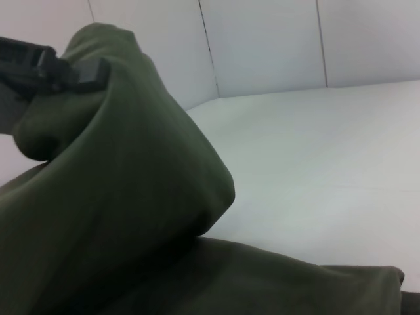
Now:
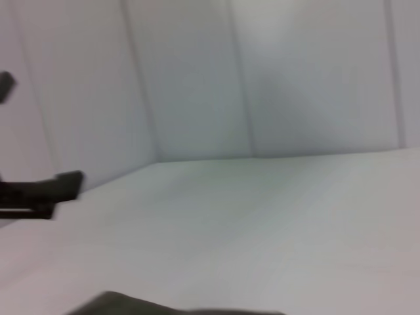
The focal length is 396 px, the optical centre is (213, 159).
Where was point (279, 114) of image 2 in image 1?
[358, 36]
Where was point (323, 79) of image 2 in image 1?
out of view
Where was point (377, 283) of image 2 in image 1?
out of view
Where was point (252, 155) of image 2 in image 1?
[324, 86]
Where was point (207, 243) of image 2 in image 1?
[287, 176]
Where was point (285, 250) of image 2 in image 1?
[383, 181]
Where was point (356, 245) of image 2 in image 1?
out of view
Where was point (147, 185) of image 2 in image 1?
[211, 121]
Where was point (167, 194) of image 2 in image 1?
[233, 129]
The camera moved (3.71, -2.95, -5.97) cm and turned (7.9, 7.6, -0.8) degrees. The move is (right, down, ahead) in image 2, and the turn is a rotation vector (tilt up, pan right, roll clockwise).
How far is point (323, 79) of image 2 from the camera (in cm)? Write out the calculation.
Match in image 1: out of view, so can't triangulate
Depth ≈ 99.0 cm
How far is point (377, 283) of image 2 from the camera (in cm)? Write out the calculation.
Match in image 1: out of view, so can't triangulate
Depth ≈ 42.9 cm
